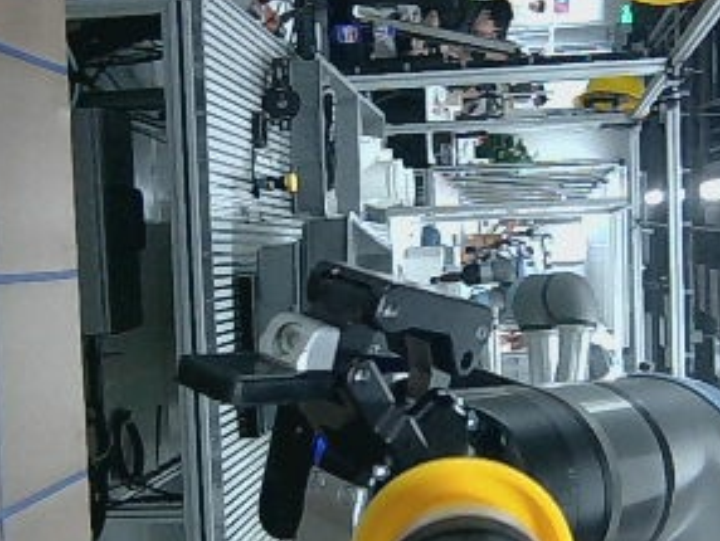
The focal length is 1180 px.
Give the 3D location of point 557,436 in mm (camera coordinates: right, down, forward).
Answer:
(60, 51, 355)

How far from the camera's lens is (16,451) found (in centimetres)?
118.3

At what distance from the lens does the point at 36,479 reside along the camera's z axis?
48.21 inches

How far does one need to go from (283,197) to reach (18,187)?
116.1 centimetres

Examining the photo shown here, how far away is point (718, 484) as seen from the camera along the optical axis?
1.426 feet

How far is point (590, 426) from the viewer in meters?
0.372

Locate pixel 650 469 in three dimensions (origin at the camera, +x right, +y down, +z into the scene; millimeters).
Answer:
(98, 67, 393)

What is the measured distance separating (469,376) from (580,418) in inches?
2.24

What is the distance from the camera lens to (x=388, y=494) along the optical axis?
0.725 feet

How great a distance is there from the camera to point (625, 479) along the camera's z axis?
37.6 cm

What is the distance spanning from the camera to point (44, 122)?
1.300 m

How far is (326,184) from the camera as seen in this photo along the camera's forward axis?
8.239ft

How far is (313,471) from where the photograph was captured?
0.429m

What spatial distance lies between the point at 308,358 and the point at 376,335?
2.6 centimetres

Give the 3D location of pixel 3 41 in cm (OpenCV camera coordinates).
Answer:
(-35.7, -23.0, 121.1)

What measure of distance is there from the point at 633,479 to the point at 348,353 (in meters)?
0.109
